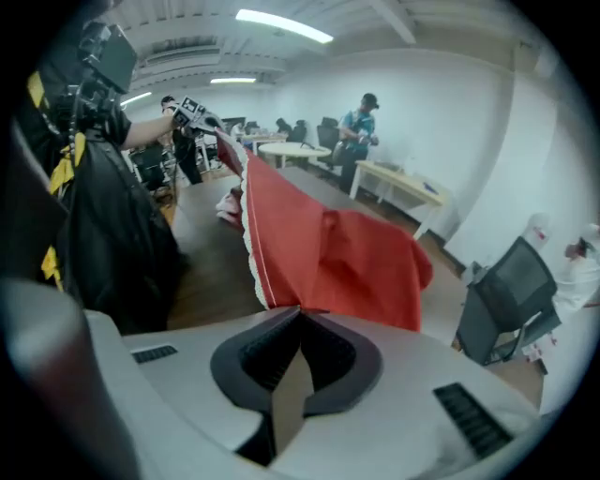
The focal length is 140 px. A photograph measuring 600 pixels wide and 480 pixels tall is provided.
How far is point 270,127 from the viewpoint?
4390 millimetres

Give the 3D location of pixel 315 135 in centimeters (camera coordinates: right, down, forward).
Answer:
(34.8, -240.4, 295.6)

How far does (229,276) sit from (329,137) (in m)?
2.893

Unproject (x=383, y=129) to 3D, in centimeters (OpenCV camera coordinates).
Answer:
(130.3, -166.8, 171.8)

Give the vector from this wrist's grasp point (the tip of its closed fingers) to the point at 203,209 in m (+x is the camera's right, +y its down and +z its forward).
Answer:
(-0.415, -0.168, 0.434)

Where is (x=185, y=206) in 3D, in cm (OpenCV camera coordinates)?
(-54.0, -13.7, 54.5)

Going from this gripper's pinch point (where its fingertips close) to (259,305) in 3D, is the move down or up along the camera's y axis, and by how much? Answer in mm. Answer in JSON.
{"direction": "down", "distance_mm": 98}

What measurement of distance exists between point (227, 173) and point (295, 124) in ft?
7.341

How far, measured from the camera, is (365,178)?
2404 millimetres

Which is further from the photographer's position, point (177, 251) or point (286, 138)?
point (286, 138)

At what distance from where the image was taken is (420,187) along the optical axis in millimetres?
1068

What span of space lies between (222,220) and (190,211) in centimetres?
19.9

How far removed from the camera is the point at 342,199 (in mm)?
662

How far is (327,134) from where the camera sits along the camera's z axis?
2297 mm

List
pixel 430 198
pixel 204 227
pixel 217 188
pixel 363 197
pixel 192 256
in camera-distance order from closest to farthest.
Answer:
1. pixel 192 256
2. pixel 204 227
3. pixel 217 188
4. pixel 430 198
5. pixel 363 197

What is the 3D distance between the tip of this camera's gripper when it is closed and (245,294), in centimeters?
24.2

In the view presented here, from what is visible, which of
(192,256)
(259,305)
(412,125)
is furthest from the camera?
(412,125)

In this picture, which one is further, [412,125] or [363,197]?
[363,197]

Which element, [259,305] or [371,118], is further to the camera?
[371,118]

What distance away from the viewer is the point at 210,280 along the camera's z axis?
314mm

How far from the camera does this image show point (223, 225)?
470 mm

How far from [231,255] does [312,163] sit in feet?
12.253

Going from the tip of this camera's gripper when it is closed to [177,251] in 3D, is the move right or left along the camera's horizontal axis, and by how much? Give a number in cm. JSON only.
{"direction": "left", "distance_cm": 38.7}

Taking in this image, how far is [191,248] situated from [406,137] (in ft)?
8.617

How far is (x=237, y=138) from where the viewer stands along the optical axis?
152.33 inches

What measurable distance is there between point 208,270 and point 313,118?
3.790 meters

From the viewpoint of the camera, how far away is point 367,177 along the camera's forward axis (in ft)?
7.691
